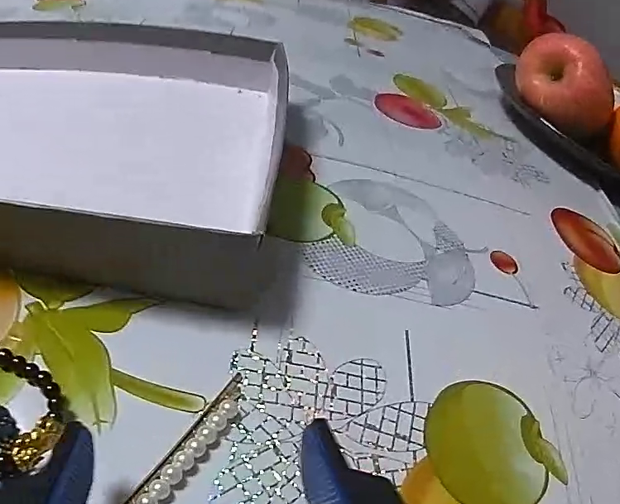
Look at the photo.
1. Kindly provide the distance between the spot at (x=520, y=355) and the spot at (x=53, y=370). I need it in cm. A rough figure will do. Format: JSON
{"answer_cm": 18}
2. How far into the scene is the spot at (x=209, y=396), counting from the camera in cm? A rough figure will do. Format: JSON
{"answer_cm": 15}
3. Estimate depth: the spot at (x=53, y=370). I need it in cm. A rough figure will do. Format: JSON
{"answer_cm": 14}
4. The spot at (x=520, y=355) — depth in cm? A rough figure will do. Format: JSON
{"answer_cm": 20}
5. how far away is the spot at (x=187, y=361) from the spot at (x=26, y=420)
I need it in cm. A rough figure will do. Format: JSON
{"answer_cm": 6}
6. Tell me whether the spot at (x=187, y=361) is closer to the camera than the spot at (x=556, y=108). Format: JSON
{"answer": true}
